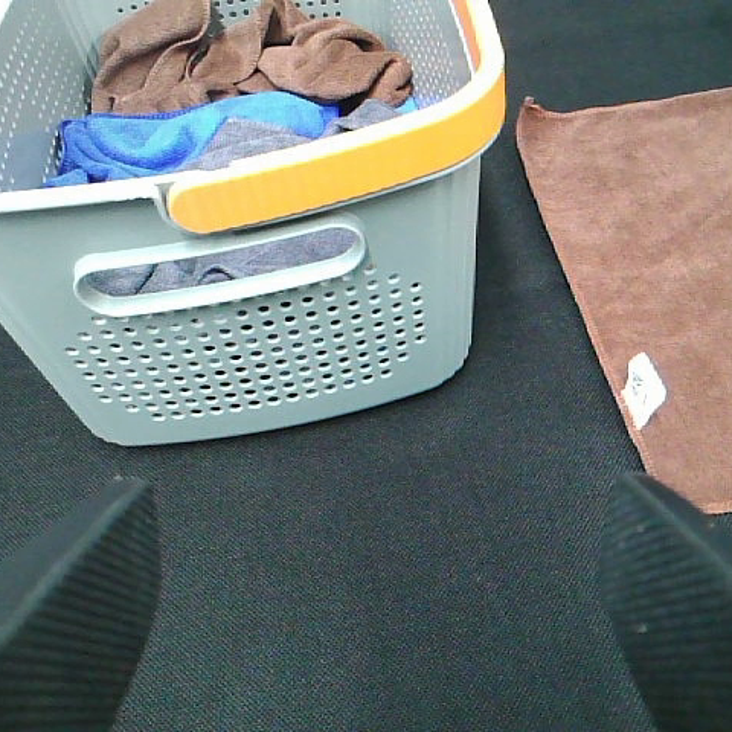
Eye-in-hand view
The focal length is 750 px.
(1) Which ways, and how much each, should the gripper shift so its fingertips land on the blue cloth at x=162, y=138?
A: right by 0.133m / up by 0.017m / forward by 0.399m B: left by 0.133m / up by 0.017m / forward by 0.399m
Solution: B: left by 0.133m / up by 0.017m / forward by 0.399m
